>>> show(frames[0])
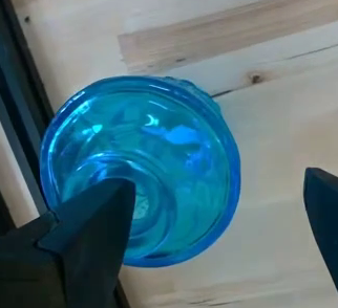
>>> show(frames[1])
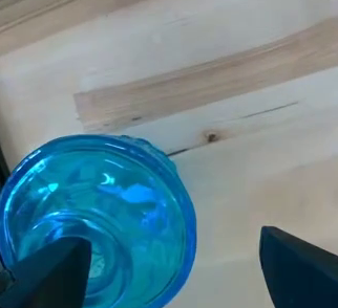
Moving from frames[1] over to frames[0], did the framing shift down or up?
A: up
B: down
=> B
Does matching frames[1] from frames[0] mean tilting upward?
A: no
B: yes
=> B
